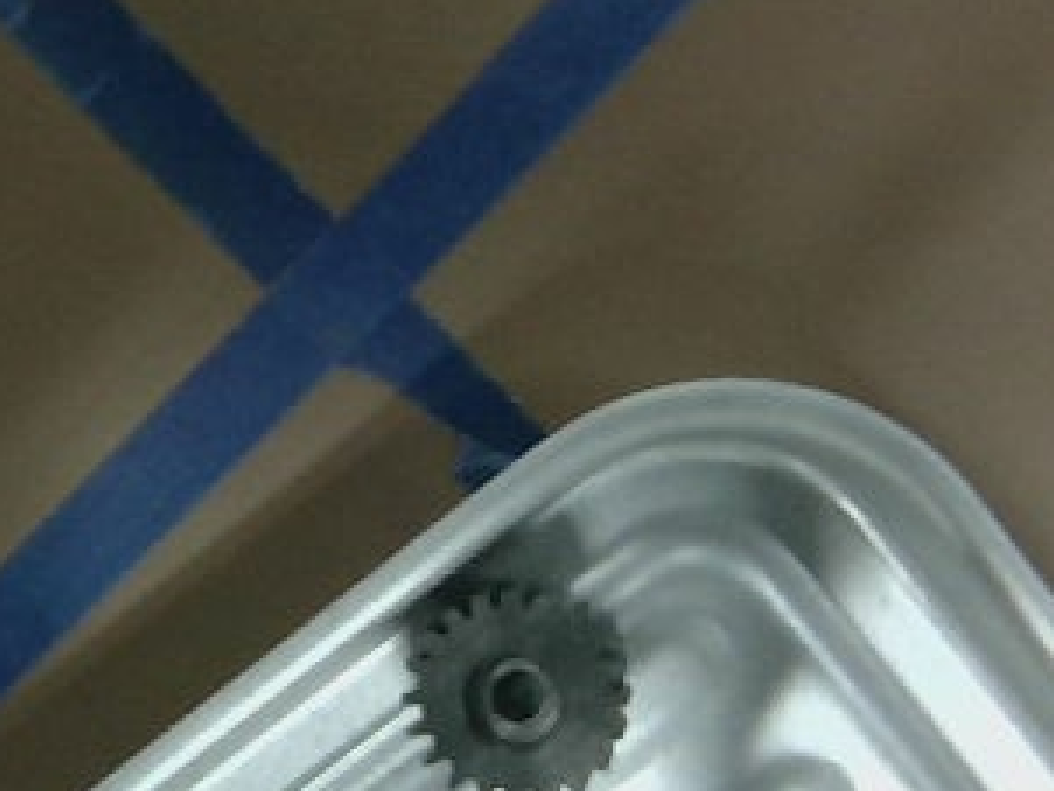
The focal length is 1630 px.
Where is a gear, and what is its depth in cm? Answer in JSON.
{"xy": [519, 670], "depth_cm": 15.9}
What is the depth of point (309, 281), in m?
0.163
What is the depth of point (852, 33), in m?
0.156
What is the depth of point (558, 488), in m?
0.157
